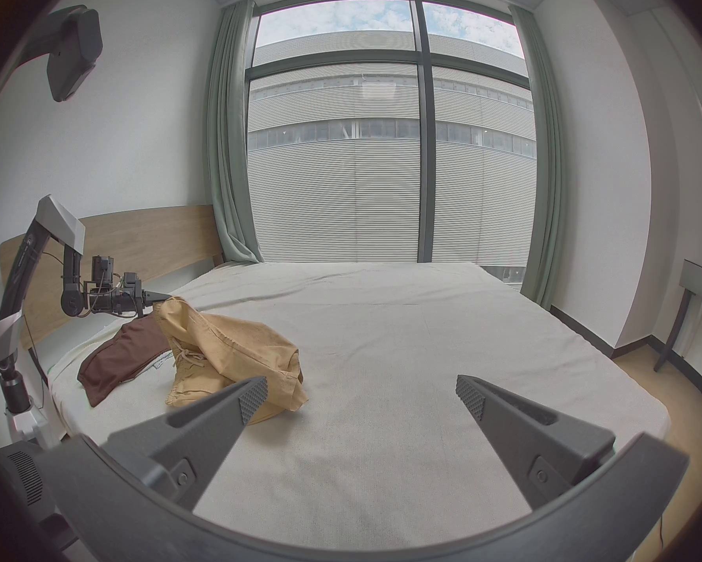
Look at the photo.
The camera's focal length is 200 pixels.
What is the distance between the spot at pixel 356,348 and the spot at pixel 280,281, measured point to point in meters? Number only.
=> 0.702
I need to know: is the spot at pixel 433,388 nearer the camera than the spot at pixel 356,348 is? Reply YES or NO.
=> YES
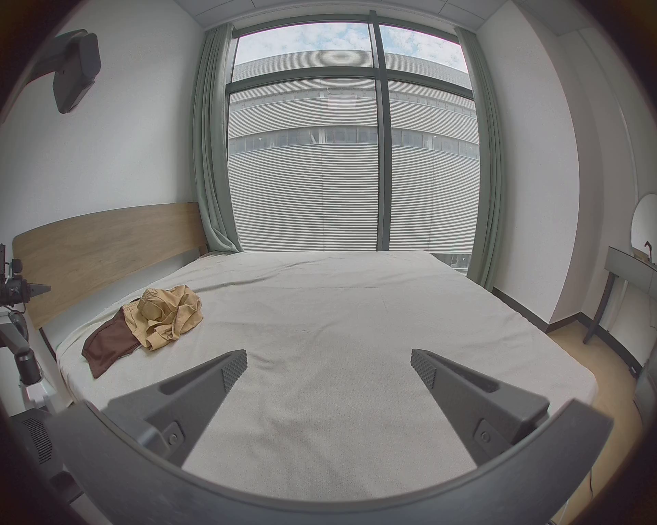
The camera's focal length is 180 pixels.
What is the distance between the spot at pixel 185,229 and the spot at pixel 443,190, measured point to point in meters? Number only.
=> 2.223
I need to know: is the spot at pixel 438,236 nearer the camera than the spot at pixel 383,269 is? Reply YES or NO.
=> NO
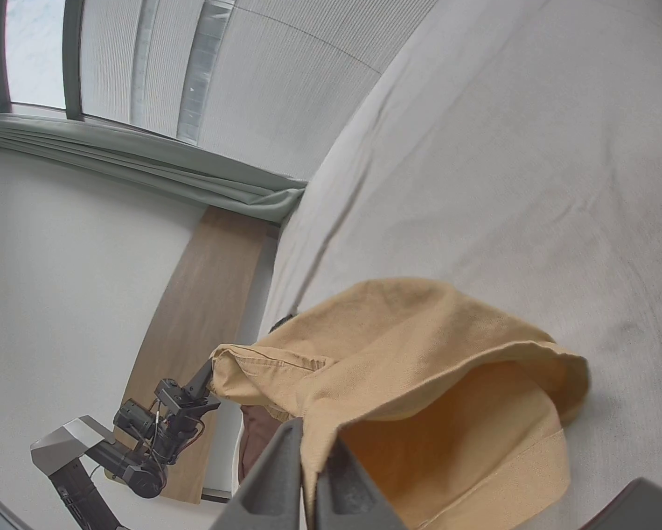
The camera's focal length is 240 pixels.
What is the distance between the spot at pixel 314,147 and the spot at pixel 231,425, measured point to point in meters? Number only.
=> 1.371
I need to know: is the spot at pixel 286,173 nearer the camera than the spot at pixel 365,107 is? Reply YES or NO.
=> NO
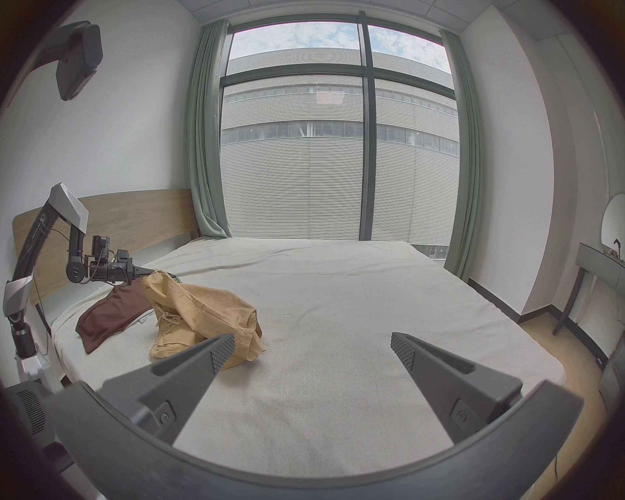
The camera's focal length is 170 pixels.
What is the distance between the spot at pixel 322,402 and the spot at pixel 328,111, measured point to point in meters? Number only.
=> 1.866
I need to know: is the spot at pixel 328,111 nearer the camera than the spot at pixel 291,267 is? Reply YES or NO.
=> NO
